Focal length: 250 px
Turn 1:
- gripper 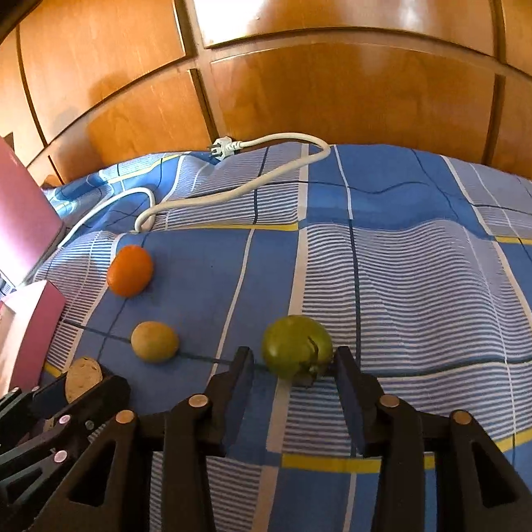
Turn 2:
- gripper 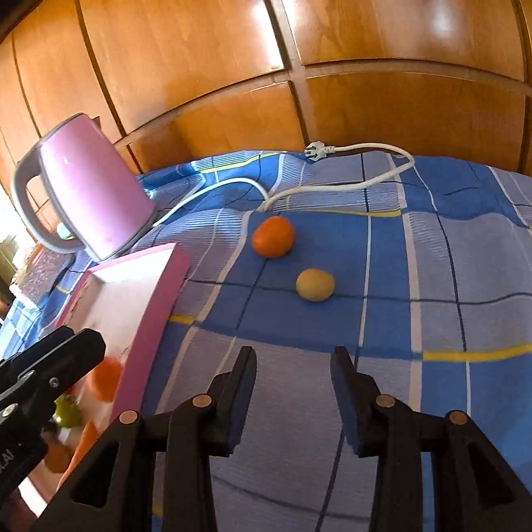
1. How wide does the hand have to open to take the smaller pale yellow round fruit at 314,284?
0.031 metres
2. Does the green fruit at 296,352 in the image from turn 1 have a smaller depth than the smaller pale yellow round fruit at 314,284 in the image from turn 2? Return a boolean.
true
